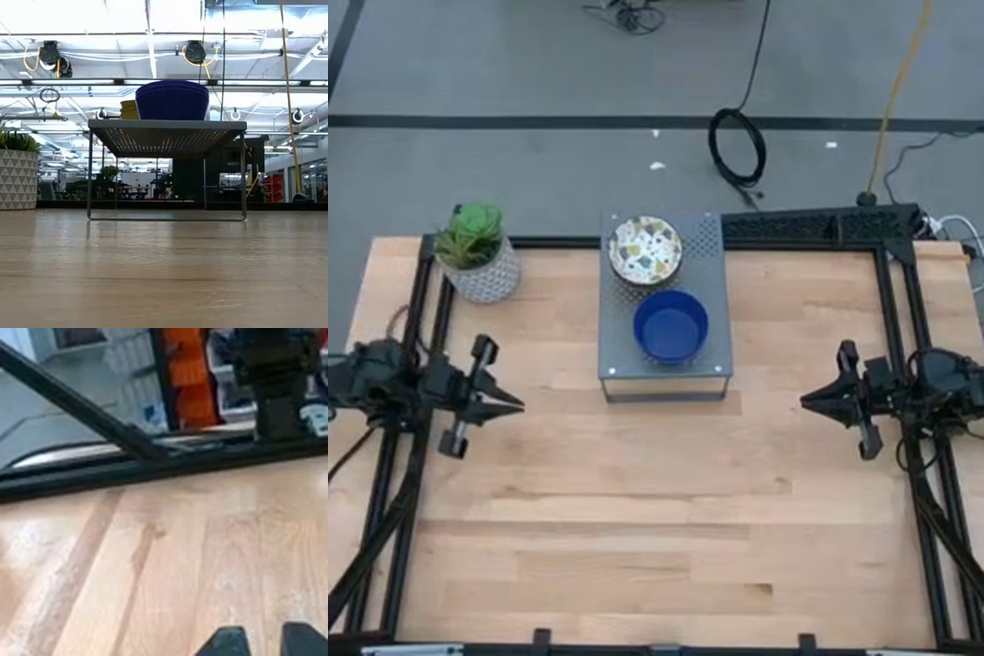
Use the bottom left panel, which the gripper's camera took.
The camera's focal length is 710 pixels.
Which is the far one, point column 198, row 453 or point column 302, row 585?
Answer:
point column 198, row 453
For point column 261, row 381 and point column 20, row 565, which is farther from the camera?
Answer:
point column 261, row 381
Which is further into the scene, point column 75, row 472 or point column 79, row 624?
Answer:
point column 75, row 472
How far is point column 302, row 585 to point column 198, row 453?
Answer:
308 mm
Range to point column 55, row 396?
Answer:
757 mm
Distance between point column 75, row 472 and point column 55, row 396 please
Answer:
90 mm
